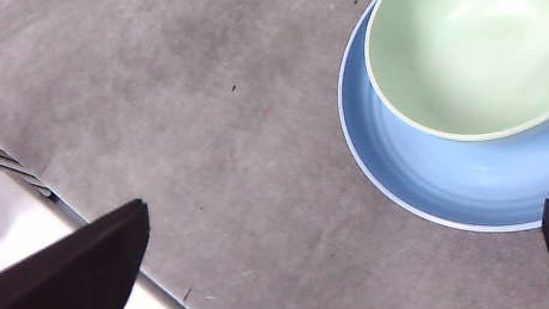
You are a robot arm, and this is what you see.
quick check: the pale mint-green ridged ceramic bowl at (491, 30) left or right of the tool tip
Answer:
right
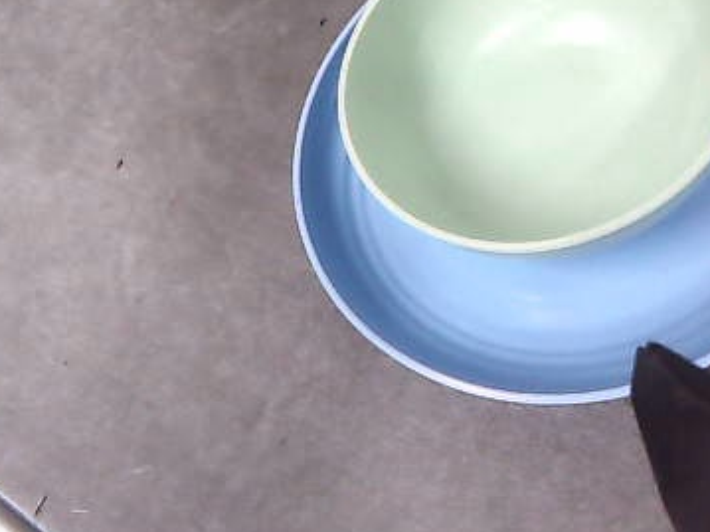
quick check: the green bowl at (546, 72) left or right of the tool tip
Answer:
right
